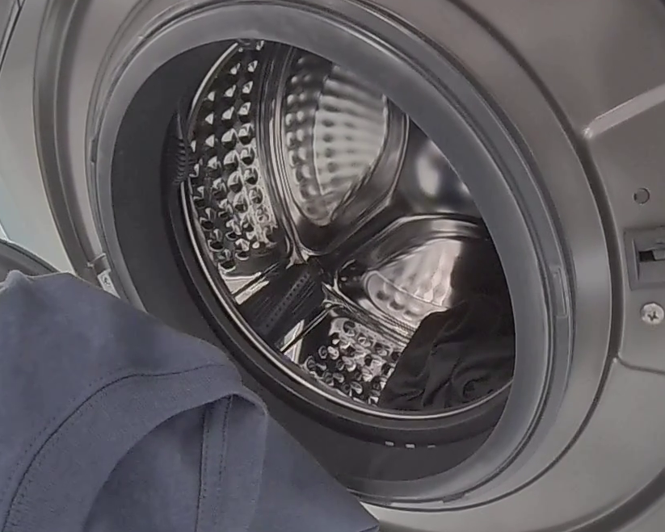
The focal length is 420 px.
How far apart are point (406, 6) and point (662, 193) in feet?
0.336

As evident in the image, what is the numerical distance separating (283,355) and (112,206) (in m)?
0.209

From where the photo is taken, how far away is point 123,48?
21.7 centimetres

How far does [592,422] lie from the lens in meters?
0.153

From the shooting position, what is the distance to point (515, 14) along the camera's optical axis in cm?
11.6

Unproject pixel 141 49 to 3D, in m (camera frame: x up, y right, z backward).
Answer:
(0.113, -0.097, -0.203)

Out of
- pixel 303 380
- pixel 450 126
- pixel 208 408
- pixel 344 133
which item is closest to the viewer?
pixel 450 126

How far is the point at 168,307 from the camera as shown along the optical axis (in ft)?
1.129

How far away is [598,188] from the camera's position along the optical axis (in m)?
0.122

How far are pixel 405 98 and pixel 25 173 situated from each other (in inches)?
14.28

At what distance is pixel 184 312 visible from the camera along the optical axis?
35.7cm

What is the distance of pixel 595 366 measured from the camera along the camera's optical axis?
0.144m

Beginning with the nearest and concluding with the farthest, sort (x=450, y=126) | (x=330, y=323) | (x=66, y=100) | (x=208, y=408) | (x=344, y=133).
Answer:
1. (x=450, y=126)
2. (x=208, y=408)
3. (x=66, y=100)
4. (x=344, y=133)
5. (x=330, y=323)

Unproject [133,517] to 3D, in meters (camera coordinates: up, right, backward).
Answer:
(-0.087, -0.076, -0.129)

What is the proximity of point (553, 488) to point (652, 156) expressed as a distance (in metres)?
0.169

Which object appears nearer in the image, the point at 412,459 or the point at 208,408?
the point at 208,408

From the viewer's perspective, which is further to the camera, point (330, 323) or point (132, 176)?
point (330, 323)

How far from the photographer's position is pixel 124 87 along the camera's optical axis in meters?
0.221

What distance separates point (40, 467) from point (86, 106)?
0.235 metres

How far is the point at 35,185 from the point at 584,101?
40.6 cm

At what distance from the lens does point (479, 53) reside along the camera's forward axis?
0.419 feet

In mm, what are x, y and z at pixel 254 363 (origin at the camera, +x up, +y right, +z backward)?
(-89, -75, -386)
